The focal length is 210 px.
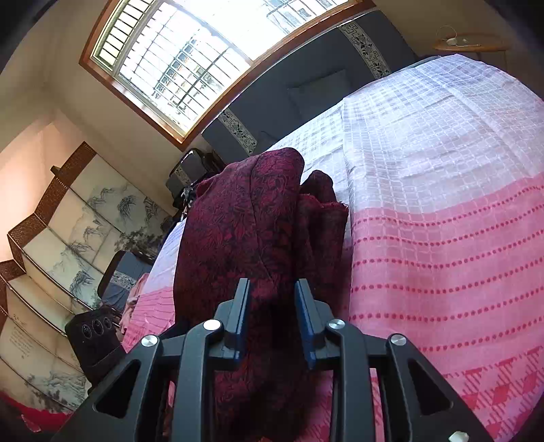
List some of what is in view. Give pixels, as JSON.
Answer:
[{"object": "window", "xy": [190, 57]}]

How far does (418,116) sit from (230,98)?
133.3 centimetres

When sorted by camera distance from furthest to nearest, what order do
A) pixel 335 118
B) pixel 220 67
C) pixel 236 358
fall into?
pixel 220 67, pixel 335 118, pixel 236 358

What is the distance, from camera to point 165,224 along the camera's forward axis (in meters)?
1.897

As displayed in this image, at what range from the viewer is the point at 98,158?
148.4 centimetres

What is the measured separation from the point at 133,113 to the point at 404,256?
79.21 inches

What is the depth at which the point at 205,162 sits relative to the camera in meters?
1.470

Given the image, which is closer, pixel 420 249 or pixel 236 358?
pixel 236 358

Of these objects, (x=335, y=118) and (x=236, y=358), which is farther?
(x=335, y=118)

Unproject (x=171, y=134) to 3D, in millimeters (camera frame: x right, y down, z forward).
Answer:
(-817, -788, 1456)

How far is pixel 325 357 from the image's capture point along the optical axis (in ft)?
0.211

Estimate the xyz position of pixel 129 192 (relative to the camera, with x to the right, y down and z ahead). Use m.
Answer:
(-1.380, -0.371, 1.688)

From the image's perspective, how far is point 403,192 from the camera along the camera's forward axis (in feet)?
0.535

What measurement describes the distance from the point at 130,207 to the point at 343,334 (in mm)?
2133

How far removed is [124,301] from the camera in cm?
123.4

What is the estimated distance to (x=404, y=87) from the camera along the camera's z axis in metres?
0.261

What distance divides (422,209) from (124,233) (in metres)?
2.098

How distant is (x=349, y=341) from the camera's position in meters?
0.066
